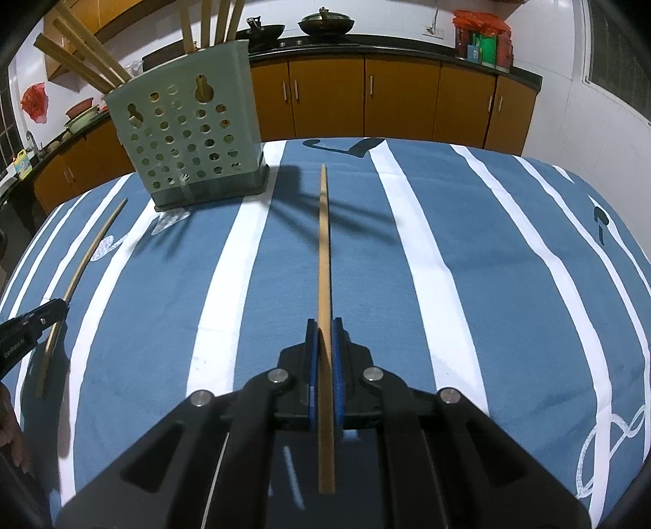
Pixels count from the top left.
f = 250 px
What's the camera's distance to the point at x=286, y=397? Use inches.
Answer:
2.8 in
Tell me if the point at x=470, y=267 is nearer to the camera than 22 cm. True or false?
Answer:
True
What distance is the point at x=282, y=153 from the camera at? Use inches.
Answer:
11.0 in
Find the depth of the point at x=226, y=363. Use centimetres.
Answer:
12.1 cm
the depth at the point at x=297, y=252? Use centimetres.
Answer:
17.2 cm
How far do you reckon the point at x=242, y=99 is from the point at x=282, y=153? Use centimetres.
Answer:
12.7 cm
